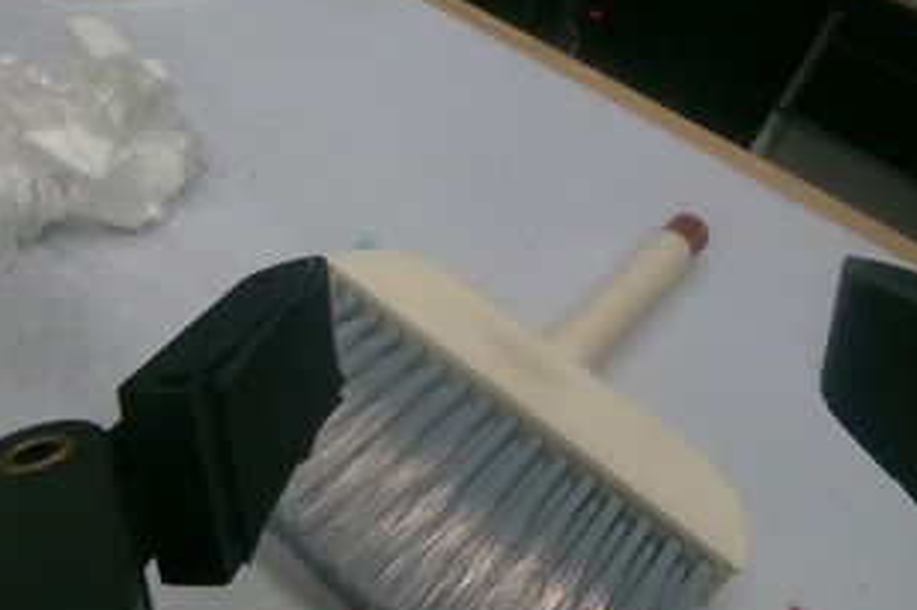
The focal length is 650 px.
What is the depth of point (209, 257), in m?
0.236
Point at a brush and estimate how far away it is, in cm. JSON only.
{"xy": [412, 519], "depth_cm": 16.8}
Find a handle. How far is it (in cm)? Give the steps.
Location: (620, 302)
Opposite edges: (617, 273), (651, 307)
Size in pixels = √((651 - 617)² + (307 - 273)²) = 48 px
Physical size ≈ 2.1 cm
Depth = focal length × physical size / size in pixels = 650 × 2.1 / 48 = 28.4 cm
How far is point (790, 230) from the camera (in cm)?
39.7
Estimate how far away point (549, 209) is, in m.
0.332
